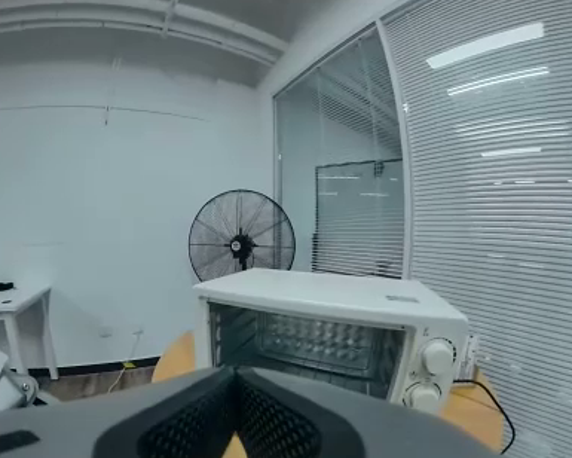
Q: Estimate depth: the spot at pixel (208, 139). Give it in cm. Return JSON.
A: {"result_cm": 183.6}
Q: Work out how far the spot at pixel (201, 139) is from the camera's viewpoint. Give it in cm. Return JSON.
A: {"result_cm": 179.5}
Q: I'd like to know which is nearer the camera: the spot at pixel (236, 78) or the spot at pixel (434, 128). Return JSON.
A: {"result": "spot at pixel (434, 128)"}
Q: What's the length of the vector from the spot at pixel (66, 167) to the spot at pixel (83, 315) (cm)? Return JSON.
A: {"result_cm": 113.4}
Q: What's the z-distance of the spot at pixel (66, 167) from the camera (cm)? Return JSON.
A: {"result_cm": 114.6}
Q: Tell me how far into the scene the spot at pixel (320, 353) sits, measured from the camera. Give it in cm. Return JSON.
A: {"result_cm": 53.7}
